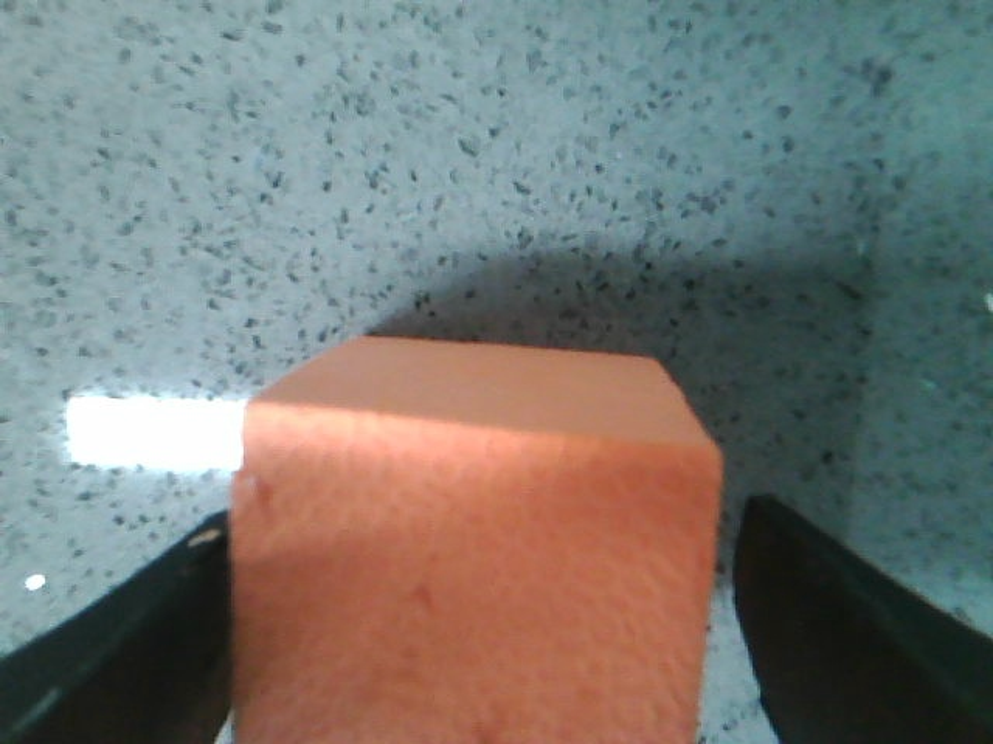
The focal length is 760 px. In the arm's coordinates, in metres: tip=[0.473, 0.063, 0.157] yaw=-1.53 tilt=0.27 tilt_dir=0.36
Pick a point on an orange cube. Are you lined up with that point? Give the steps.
Orange cube: pixel (475, 541)
Going straight down, the gripper lands at: (511, 563)
Gap right in the picture ≈ -0.003 m
Gap up in the picture ≈ 0.012 m
Picture right, in the arm's axes = (cos(yaw), sin(yaw)) = (cos(-1.53), sin(-1.53)) = (0.041, -0.999)
Picture up, in the arm's axes = (-sin(yaw), cos(yaw)) = (0.999, 0.041)
Move = gap right * picture right + gap up * picture up = -0.003 * (0.041, -0.999) + 0.012 * (0.999, 0.041) = (0.012, 0.003) m
Goal = tip + move = (0.473, 0.063) + (0.012, 0.003) = (0.485, 0.066) m
Length of the move = sqrt(0.012^2 + 0.003^2) = 0.012 m
Lined up (within 0.02 m)? 0.012 < 0.02, so yes
